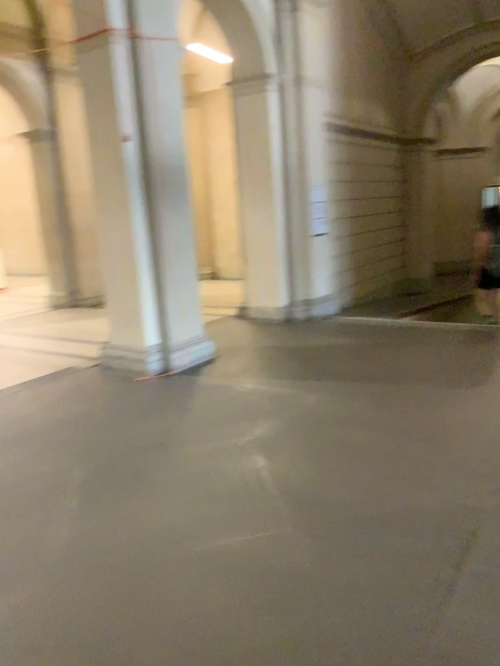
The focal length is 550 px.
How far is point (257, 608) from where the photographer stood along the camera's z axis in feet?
7.24

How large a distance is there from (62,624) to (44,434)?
2.20 m

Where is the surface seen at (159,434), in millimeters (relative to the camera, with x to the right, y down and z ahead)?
(-657, 794, 4043)

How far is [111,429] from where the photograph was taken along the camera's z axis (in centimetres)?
420

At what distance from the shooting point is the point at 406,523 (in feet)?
8.91

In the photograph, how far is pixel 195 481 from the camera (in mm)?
3307

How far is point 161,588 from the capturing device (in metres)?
2.37

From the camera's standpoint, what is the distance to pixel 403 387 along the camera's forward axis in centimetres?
466

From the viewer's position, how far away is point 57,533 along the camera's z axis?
2855 millimetres

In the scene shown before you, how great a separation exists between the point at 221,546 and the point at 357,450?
1269mm

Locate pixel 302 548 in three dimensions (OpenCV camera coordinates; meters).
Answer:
(0.25, 1.04, 2.57)

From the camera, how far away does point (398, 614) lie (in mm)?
2127

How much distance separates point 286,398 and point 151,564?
2258 millimetres

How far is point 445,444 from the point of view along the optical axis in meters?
3.55

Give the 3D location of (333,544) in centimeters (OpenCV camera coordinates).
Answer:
(40, 102, 259)

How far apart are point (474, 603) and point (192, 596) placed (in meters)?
1.12
